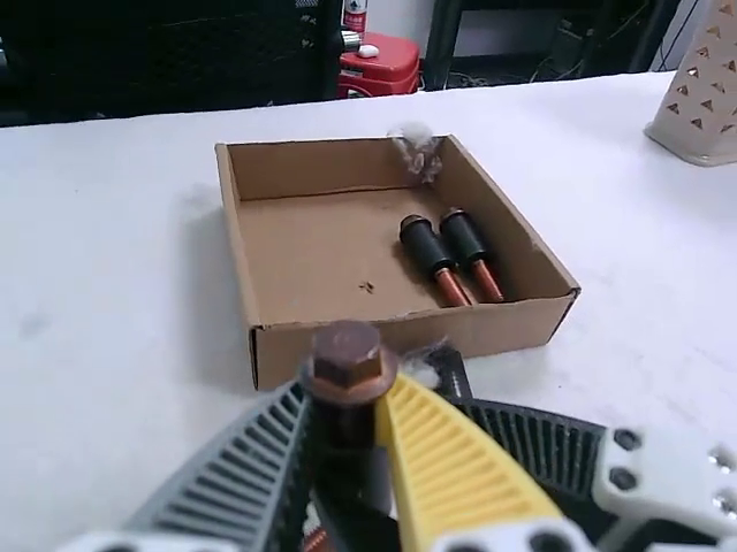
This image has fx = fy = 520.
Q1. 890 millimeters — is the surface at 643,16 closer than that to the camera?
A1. no

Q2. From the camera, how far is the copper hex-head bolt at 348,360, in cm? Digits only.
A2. 11.1

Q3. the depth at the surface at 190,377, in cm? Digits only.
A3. 26.1

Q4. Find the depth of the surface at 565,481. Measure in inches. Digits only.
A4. 4.7

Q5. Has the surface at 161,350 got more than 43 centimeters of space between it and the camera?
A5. no

